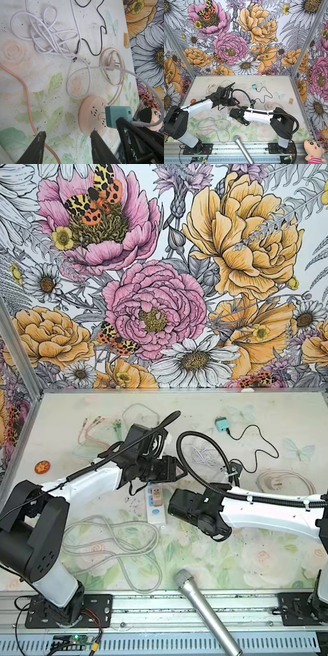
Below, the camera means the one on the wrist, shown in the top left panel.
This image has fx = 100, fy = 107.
Query: If the end effector travels 5.6 inches straight along where it's pointed, does it stop short of the teal usb charger seen at x=118, y=116?
[a] No
[b] Yes
Result: [a]
Query: What is the remaining forward travel for the fingers to reach the round pink socket seen at x=90, y=118?
[a] 6.4 inches
[b] 4.1 inches
[c] 9.8 inches
[d] 15.1 inches
Result: [b]
Query: lateral offset of the teal usb charger seen at x=118, y=116 from the gripper fingers?
[a] right 3.9 inches
[b] left 3.9 inches
Result: [a]
Query: My fingers vs the round pink socket seen at x=90, y=118: how far apart, left to right?
[a] left 2.1 inches
[b] right 2.1 inches
Result: [b]
